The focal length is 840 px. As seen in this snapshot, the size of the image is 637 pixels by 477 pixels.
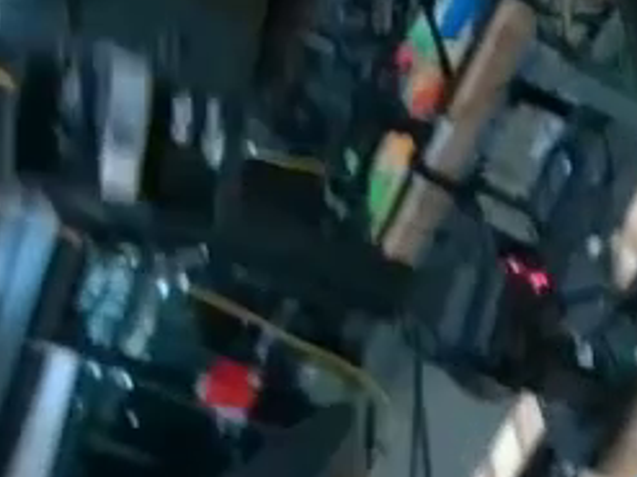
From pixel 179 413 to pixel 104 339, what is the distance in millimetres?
577

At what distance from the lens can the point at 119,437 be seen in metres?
4.792

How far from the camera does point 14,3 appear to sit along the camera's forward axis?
0.217 m

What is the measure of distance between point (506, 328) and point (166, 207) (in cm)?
39.2

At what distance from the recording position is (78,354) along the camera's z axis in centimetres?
471.5

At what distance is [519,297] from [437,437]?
10.682 ft

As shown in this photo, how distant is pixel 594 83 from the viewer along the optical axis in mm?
2172

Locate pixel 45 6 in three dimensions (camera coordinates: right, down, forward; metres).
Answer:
(-0.063, -0.054, 0.214)

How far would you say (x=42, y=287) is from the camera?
465.8 cm

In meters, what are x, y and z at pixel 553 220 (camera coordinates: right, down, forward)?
(0.819, -0.064, 2.833)

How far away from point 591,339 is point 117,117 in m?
0.484

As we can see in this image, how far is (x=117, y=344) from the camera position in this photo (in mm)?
4727

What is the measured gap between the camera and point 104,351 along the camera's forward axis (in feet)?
15.505

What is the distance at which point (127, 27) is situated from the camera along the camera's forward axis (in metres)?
0.220

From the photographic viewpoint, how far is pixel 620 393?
23.27 inches

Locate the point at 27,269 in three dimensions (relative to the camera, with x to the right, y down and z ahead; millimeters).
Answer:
(-1479, 173, 4632)

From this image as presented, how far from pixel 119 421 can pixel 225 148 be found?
477.7cm
